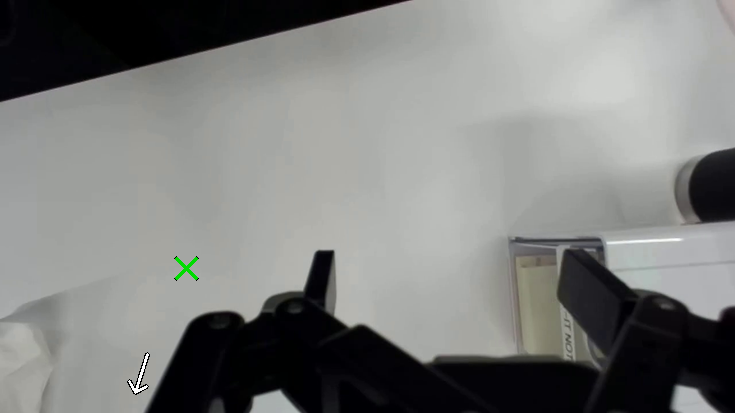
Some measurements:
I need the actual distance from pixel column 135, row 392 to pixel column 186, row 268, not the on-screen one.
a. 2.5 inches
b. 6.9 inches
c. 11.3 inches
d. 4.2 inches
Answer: d
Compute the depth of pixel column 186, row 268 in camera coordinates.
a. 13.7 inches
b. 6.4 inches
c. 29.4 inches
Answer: a
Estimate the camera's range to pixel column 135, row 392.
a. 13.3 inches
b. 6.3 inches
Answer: a
